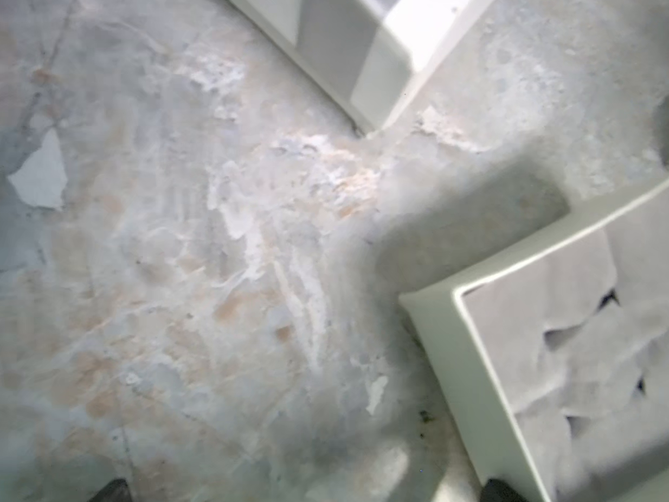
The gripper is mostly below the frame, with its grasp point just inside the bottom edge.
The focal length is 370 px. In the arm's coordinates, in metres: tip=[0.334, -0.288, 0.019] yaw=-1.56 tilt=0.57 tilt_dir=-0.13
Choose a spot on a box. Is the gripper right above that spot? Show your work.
Box: at (367, 21)
Going straight down, the gripper lands at: (302, 475)
Offset right in the picture ≈ 0.011 m
Offset up in the picture ≈ 0.101 m
Picture right, in the arm's axes = (cos(yaw), sin(yaw)) = (cos(-1.56), sin(-1.56)) = (0.011, -1.000)
Picture up, in the arm's axes = (-sin(yaw), cos(yaw)) = (1.000, 0.011)
Move = offset right × picture right + offset up × picture up = 0.011 × (0.011, -1.000) + 0.101 × (1.000, 0.011) = (0.101, -0.010) m
Goal = tip + move = (0.334, -0.288) + (0.101, -0.010) = (0.435, -0.298) m
Distance to move = √(0.101² + (-0.010)²) = 0.101 m
Lined up (within 0.02 m)? 0.101 ≥ 0.02, so no
